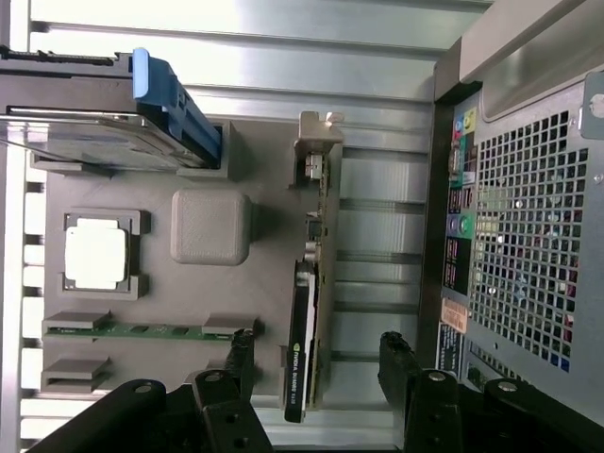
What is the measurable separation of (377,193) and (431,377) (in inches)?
7.92

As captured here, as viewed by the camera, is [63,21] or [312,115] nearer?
[312,115]

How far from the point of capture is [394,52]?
0.933ft

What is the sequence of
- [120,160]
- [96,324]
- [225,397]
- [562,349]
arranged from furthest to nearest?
[96,324] → [120,160] → [562,349] → [225,397]

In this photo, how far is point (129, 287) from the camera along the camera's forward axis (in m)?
0.27

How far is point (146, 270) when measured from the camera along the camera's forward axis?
0.919 ft

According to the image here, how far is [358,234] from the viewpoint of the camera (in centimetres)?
29.1

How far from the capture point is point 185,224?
5.54 inches

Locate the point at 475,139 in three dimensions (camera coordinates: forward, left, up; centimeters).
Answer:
(23.8, -11.2, 5.9)

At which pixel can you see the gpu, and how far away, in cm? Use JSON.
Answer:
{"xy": [304, 329], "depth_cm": 21.0}

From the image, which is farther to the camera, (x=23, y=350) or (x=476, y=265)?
(x=23, y=350)

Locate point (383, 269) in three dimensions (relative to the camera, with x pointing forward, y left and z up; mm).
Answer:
(292, -65, -30)

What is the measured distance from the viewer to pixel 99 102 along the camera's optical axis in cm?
12.8

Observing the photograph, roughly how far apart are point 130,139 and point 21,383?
0.25 m

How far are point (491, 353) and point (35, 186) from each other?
0.34m

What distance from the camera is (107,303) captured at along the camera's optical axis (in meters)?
0.28

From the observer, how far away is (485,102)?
0.757 feet

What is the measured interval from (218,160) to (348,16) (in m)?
0.15
